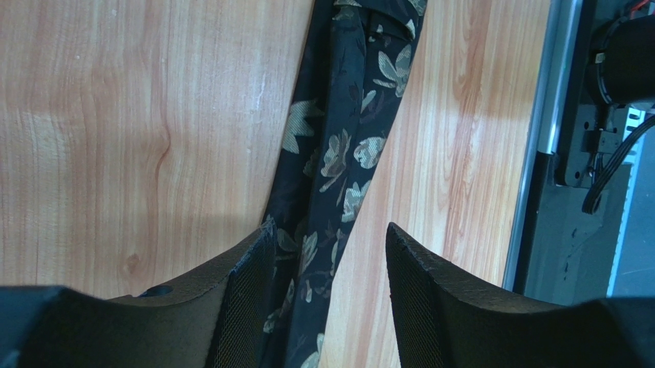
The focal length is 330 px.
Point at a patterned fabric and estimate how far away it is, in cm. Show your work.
Pixel: (362, 36)
Edges: (277, 167), (367, 189)
Span in pixels = √((367 - 277)² + (189 - 167)²) = 93 px
True span ≈ 5.4 cm
Distance from the camera = focal length · true span / span in pixels = 330 · 5.4 / 93 = 19.2 cm
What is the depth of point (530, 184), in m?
0.272
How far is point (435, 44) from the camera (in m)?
0.209
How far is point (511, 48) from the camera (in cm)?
23.5
